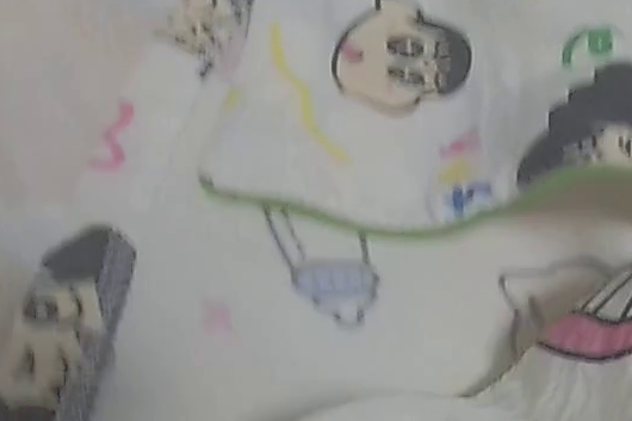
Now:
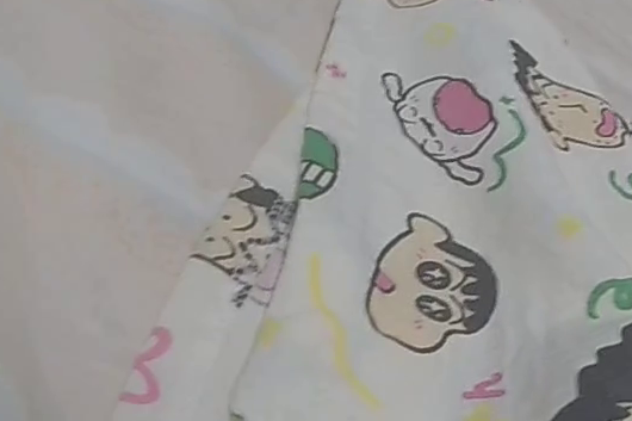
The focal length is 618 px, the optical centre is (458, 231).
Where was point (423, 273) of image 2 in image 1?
[394, 46]
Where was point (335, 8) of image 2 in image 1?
out of view
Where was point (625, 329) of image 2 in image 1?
[599, 71]
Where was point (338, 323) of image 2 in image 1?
[302, 86]
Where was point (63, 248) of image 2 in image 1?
[28, 45]
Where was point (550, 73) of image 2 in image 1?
out of view
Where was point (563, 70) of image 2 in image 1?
out of view
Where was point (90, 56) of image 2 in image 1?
out of view
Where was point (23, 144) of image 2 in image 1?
out of view
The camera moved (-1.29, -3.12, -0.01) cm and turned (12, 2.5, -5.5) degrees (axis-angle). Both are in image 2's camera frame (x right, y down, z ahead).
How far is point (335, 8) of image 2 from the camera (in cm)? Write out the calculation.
Match in image 1: out of view, so can't triangulate
Depth ~ 24.9 cm
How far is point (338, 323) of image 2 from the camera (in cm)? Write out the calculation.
Match in image 1: (302, 86)
Lens distortion: small
With the camera's turn undone = (302, 86) rotated by (-12, -2.5, 5.5) degrees = (286, 202)
Parallax in y = 202 - 323 = -121 px
Pixels from centre = 202 - 231 = -29 px
Depth = (focal length * move down - pixels from centre * move ahead) / parallax = (618 * (-3.12) - (-29) * (-0.01)) / (-121) = (-1928.16 - 0.29) / (-121) = -1928.45 / (-121) = 15.9 cm
